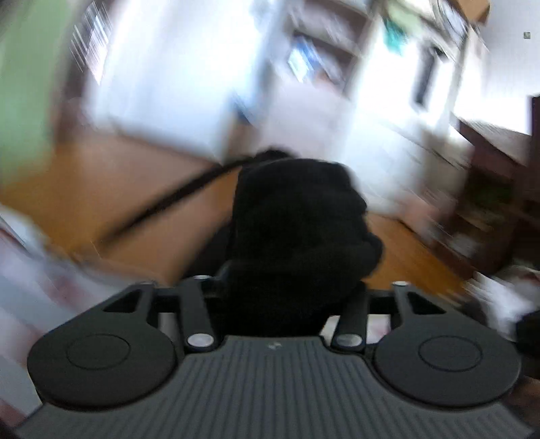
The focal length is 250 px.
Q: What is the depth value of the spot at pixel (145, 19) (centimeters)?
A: 100.0
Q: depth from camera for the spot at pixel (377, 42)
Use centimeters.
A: 118.7
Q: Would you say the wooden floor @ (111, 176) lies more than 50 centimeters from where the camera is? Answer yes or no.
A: yes
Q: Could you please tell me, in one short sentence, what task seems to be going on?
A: The gripper seems to be picking up or moving a soft-looking black item.
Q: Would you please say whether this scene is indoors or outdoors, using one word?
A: Indoors
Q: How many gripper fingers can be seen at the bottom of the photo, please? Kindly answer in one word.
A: Two
